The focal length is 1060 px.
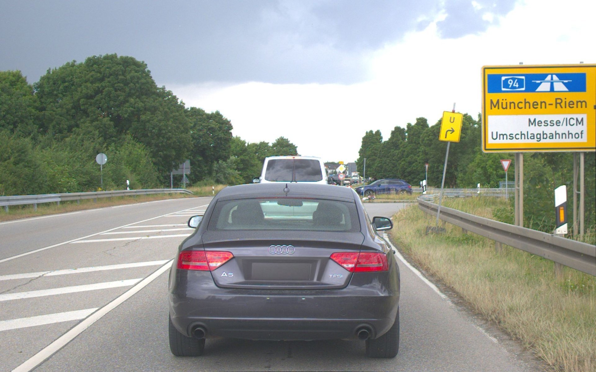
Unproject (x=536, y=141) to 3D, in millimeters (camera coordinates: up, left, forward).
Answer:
(689, -4138, 18268)

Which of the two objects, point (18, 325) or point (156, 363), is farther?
point (18, 325)

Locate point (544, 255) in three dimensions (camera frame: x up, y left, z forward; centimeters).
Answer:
(-89, -304, 1298)

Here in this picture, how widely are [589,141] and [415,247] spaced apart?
4.01 metres

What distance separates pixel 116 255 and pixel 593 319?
36.5 ft

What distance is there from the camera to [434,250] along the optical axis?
18.2 metres

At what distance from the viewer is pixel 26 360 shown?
8.55 m

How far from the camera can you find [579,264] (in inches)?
448

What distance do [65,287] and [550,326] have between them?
679 centimetres

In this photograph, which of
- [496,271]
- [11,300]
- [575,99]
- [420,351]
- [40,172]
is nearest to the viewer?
[420,351]

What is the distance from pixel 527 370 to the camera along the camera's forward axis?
26.7 ft

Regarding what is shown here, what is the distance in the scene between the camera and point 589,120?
18.2 metres

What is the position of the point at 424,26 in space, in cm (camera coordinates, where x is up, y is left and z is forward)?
(268, -223, 1843)

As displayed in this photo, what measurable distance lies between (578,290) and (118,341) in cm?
498

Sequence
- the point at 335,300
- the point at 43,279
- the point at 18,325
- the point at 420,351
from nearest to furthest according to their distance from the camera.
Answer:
the point at 335,300 < the point at 420,351 < the point at 18,325 < the point at 43,279

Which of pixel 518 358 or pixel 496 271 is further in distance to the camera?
pixel 496 271

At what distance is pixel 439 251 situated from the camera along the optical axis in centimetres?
1808

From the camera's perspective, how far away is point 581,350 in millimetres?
7999

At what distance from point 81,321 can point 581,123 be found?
34.8 ft

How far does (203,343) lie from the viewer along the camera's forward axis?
7.65 m

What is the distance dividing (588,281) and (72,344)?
18.6ft

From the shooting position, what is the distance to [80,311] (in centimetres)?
1148

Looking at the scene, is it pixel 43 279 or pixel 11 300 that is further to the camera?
pixel 43 279
